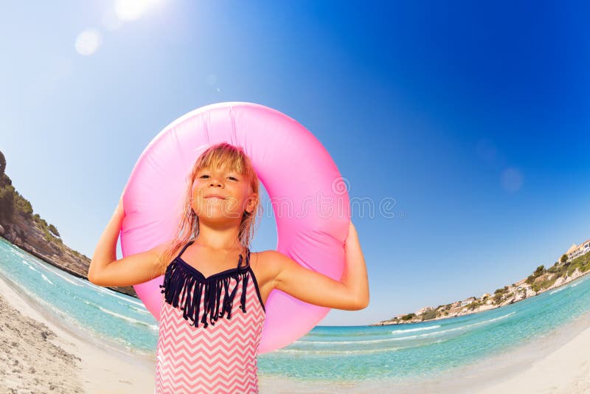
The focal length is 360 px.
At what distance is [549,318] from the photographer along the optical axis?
17.8m

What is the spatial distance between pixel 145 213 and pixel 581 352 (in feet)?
38.5

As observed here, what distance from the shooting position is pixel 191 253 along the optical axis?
4.34 feet

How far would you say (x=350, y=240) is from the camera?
4.94 feet

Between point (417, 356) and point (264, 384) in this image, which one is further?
point (417, 356)

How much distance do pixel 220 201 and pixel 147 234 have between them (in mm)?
550

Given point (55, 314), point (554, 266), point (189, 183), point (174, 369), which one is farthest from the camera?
point (554, 266)

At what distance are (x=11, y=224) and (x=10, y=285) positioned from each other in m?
24.5

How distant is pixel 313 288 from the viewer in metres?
1.36

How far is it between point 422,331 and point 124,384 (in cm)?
2278

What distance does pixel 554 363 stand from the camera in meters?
9.12

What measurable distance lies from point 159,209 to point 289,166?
0.64 metres

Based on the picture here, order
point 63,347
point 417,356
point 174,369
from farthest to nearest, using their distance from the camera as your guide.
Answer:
point 417,356 → point 63,347 → point 174,369

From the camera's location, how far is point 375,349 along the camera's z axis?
1773 cm

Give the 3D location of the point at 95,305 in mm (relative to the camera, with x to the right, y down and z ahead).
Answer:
(-9147, 4988, 16531)

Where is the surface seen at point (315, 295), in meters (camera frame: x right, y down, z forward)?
(0.08, 0.37, 1.36)

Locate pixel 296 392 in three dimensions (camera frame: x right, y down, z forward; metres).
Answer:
(0.05, 4.91, 9.04)

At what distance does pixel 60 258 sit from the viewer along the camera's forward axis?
102 ft

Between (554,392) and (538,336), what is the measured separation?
30.2 ft

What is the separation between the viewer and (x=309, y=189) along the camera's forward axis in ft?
5.28

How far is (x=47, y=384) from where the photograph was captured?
5.32m

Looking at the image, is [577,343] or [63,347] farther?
[577,343]

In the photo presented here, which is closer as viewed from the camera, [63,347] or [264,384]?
[63,347]
